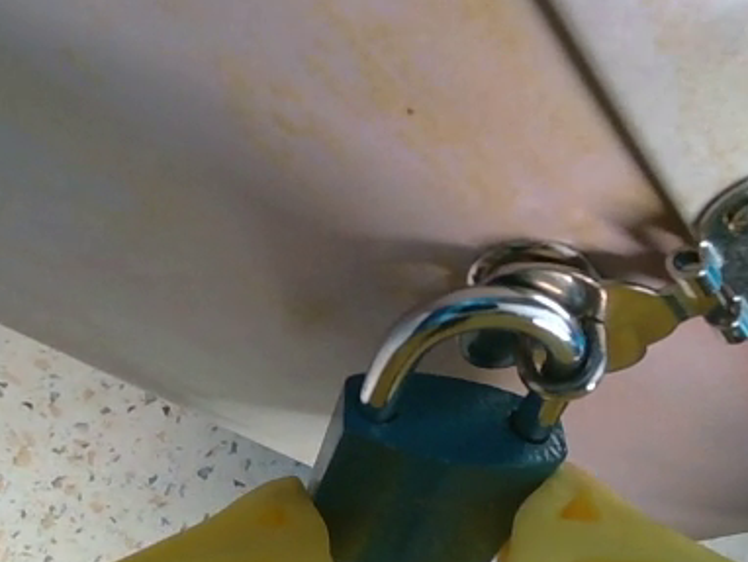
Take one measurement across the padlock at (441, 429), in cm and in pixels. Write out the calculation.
Actual size ≈ 2.4 cm
Edge pixels: (343, 387), (548, 476)
Size in the image = √((548 − 343)² + (476 − 387)²) = 223 px
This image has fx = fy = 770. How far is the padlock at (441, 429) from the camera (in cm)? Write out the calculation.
Distance from the camera = focal length × actual size ÷ size in the image = 770 × 2.4 ÷ 223 = 8.3 cm
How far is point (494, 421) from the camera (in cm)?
8.2
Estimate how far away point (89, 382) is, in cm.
17.1
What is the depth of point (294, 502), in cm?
8.3
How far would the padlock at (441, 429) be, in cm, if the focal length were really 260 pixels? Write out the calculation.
Distance from the camera = focal length × actual size ÷ size in the image = 260 × 2.4 ÷ 223 = 2.8 cm
